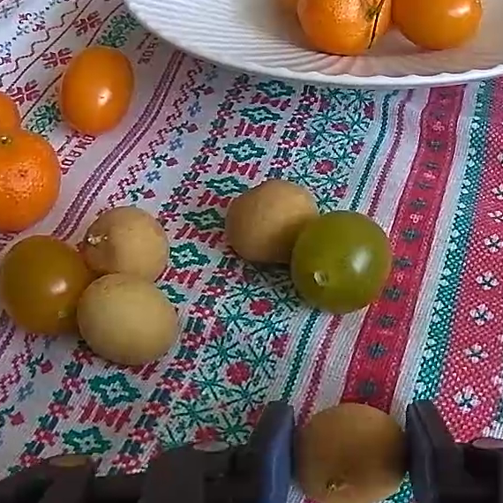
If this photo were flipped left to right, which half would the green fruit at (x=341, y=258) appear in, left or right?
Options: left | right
left
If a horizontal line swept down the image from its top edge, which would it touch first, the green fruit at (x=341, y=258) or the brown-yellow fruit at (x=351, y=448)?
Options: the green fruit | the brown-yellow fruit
the green fruit
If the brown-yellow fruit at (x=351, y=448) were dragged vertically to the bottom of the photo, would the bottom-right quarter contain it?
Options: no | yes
yes
